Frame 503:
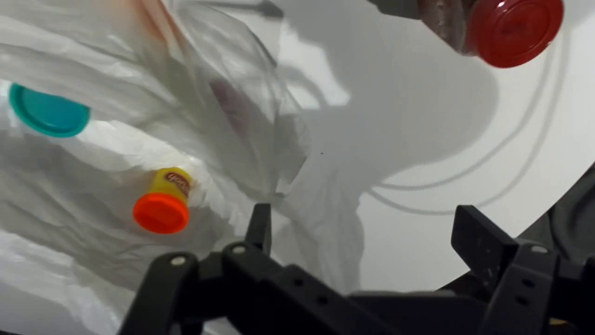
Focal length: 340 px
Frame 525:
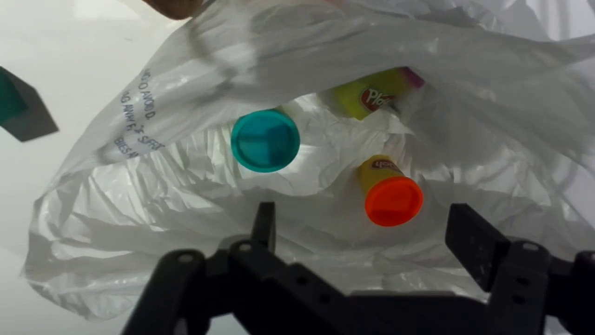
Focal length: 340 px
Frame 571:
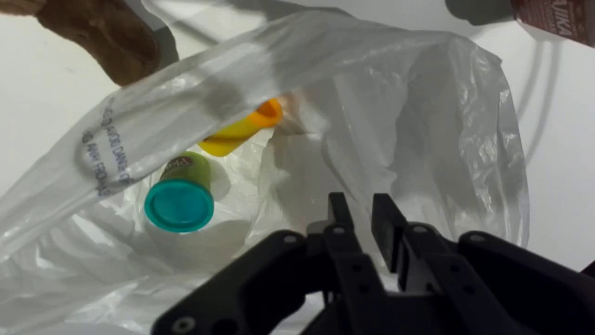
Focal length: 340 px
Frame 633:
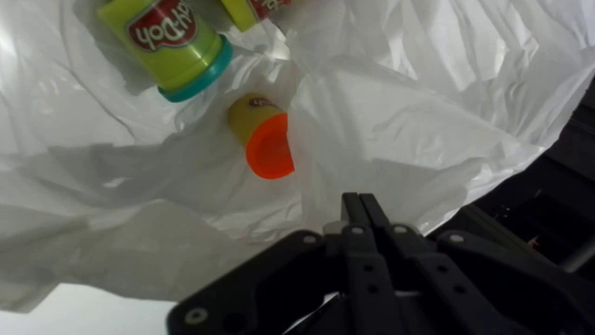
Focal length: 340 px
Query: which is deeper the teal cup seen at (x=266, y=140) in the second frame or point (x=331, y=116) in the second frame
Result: point (x=331, y=116) in the second frame
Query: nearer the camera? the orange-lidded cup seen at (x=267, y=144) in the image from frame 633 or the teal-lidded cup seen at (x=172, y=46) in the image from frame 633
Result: teal-lidded cup
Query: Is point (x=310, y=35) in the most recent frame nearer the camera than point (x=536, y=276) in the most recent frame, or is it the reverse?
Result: point (x=536, y=276) in the most recent frame
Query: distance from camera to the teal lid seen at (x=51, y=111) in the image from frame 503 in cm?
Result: 25.7
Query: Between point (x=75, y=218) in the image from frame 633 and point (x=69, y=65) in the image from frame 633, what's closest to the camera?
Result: point (x=69, y=65) in the image from frame 633
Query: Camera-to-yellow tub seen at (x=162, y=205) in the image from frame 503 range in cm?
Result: 32.3
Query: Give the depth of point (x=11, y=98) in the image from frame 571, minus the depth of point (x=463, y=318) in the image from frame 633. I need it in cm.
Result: 17.5
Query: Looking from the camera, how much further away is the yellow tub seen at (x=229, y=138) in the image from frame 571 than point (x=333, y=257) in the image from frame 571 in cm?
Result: 15.2
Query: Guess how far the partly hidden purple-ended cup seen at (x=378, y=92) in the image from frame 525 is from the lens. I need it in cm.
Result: 25.3
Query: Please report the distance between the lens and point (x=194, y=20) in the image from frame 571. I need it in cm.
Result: 23.5
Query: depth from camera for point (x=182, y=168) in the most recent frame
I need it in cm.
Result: 26.6
